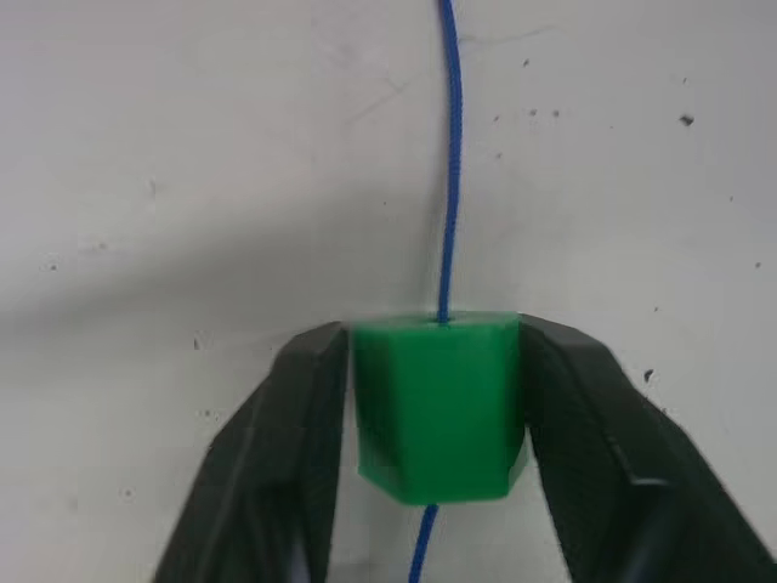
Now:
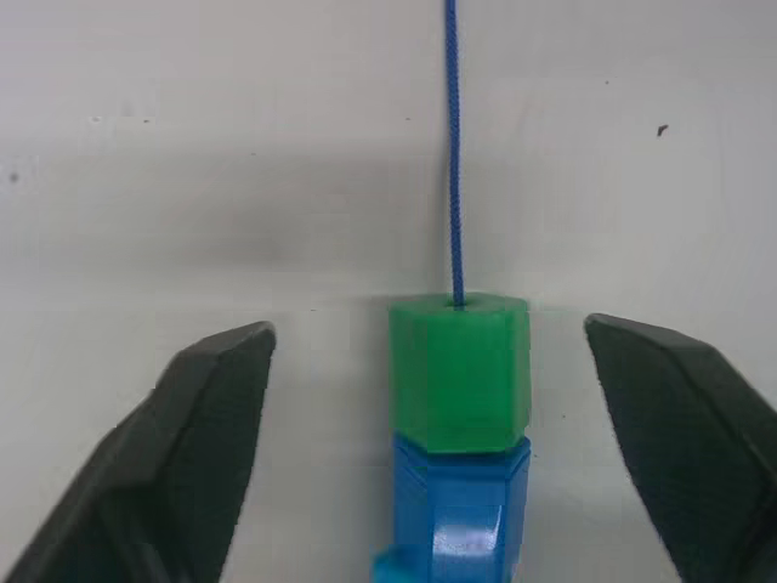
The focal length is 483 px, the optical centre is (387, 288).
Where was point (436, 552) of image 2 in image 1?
out of view
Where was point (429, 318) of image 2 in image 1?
moved
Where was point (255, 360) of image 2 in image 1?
on the gripper
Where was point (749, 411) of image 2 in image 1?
on the gripper
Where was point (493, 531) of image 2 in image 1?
out of view
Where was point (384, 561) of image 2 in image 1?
out of view
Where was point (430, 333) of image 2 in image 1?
moved
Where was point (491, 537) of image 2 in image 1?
out of view
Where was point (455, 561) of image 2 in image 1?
out of view
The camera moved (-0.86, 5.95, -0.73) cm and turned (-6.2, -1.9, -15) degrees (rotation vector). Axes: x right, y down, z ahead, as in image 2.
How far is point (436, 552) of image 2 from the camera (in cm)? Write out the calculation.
In image 1: out of view, so can't triangulate
Depth by eye ≈ 9.9 cm
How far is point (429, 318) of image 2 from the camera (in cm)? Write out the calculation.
In image 1: it moved, so can't triangulate
Depth by eye ≈ 9.3 cm
